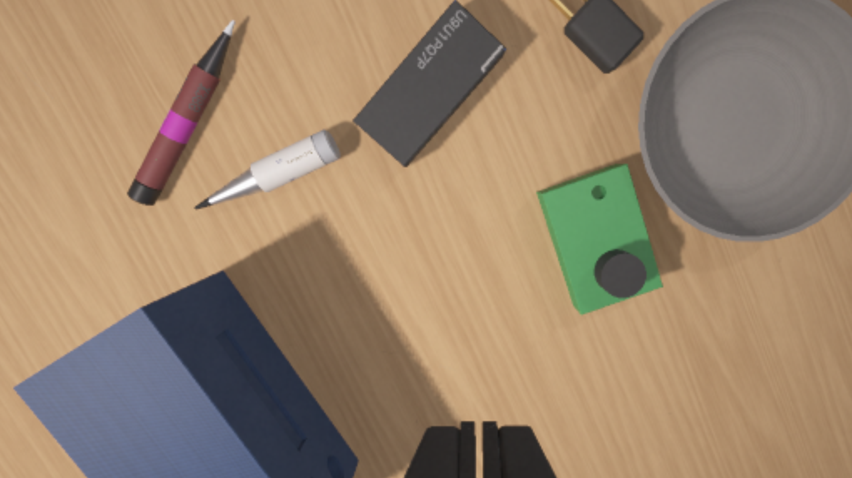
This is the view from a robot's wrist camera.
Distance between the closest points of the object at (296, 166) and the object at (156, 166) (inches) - 0.8 inches
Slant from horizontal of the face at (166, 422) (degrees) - 0°
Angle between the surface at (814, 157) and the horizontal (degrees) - 38°
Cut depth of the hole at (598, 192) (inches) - 0.3 inches
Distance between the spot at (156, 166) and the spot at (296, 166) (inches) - 3.0 inches
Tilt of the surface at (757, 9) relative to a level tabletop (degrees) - 55°
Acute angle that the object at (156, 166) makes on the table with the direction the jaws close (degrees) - 57°
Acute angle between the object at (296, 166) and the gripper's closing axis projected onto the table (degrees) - 23°
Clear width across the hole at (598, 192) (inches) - 0.3 inches
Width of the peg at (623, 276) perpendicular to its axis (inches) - 1.0 inches
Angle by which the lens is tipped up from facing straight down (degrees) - 9°
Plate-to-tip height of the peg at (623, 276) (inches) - 0.5 inches
